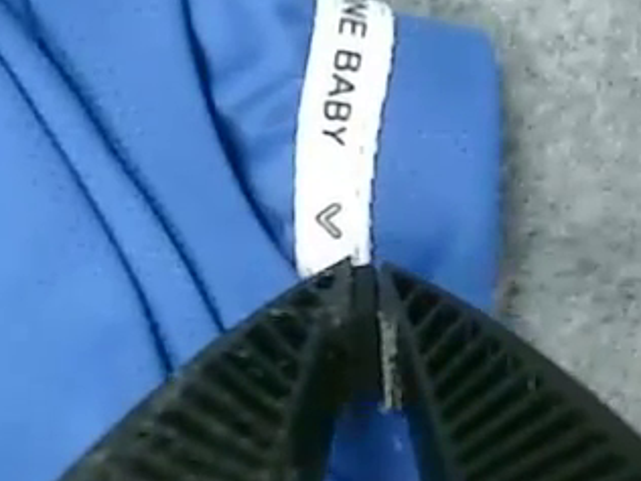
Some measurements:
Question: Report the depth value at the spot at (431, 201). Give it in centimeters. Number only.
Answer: 13.4

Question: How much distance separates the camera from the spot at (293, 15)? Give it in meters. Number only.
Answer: 0.130

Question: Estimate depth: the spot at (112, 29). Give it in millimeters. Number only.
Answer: 132

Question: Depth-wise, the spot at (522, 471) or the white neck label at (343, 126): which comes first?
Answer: spot at (522, 471)

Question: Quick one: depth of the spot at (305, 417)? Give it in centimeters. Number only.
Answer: 10.7

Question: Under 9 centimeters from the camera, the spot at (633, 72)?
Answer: No.

